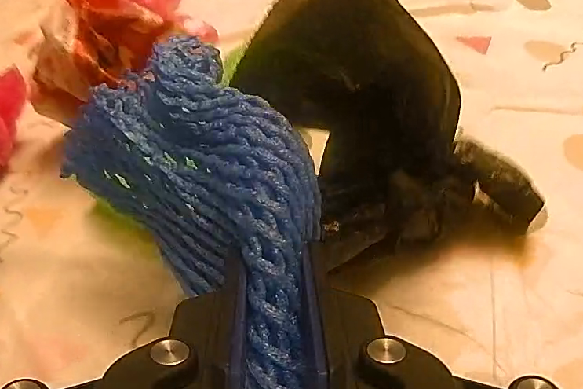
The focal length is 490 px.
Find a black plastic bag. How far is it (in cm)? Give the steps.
Pixel: (339, 54)
Opposite edges: (277, 1), (439, 234)
Size in pixels = √((439 - 277)² + (234 - 1)²) = 284 px
Physical size ≈ 10.7 cm
Distance from the camera = focal length · physical size / size in pixels = 490 · 10.7 / 284 = 18.5 cm
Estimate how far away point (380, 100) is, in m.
0.168
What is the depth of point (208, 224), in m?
0.125
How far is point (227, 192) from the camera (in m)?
0.119
